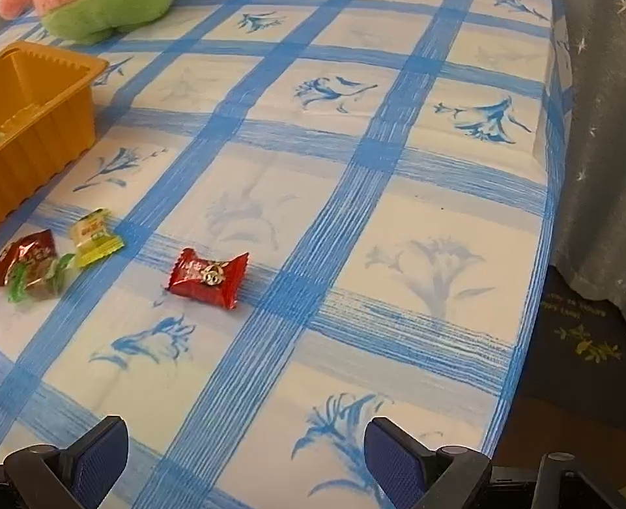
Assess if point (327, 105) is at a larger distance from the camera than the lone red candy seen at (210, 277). Yes.
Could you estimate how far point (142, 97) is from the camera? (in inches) Point (142, 97) sits about 15.2 in away.
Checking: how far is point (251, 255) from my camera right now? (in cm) Roughly 26.2 cm from the viewpoint.
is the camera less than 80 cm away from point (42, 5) Yes.
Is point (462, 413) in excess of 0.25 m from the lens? No.
